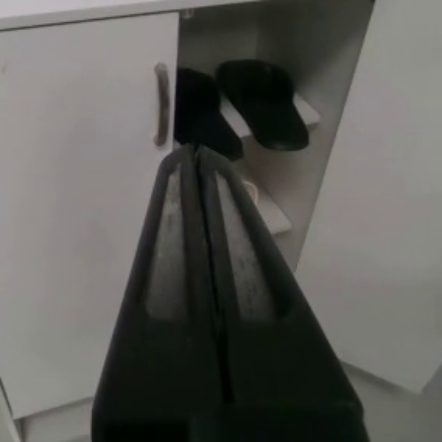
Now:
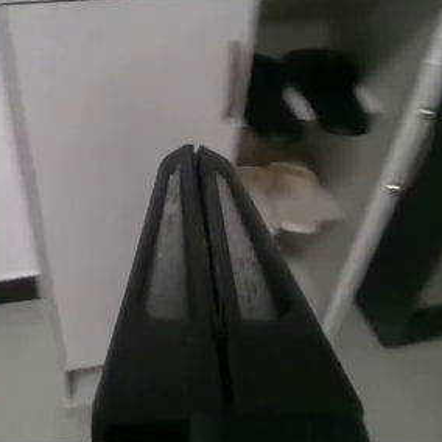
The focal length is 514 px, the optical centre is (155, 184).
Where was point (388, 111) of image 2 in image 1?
[326, 121]
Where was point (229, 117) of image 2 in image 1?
[163, 141]
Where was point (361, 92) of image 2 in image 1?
[298, 104]
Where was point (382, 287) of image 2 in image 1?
hidden
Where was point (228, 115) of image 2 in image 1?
[161, 140]
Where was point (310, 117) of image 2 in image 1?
[247, 133]
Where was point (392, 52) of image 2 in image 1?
[325, 60]
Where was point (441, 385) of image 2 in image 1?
[399, 383]
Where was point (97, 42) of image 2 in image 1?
[7, 77]
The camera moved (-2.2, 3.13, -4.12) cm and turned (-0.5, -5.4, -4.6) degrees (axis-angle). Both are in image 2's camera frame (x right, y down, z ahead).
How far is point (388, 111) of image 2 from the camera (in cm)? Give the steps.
Same point in image 1: (326, 121)
Lens distortion: small
With the camera's turn undone = (326, 121) rotated by (0.5, 5.4, 4.6) degrees = (387, 130)
Disparity in y = 130 - 111 = 19 px
Pixels from centre = 130 - 184 = -54 px
Depth = (focal length * move down - pixels from centre * move ahead) / disparity = (514 * 3.13 - (-54) * (-4.12)) / 19 = (1608.82 - 222.48) / 19 = 1386.34 / 19 = 73.0 cm
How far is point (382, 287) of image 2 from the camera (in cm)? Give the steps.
Same point in image 1: hidden, so can't triangulate
Depth ≈ 105.0 cm
